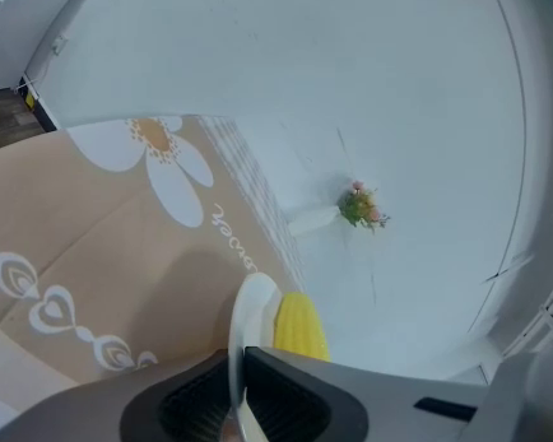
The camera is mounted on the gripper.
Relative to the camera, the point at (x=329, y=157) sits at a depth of 719 mm.
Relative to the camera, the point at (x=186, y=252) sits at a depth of 134 mm.
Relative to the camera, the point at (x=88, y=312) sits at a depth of 50 mm.
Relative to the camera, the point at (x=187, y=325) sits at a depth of 102 mm.
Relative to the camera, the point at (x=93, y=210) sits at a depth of 72 mm.
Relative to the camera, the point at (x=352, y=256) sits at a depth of 926 mm.
